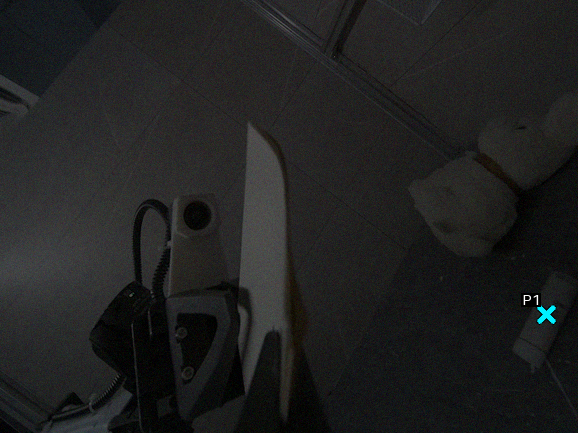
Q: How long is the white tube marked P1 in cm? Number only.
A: 9.8
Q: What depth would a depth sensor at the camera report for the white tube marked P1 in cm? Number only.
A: 30.6
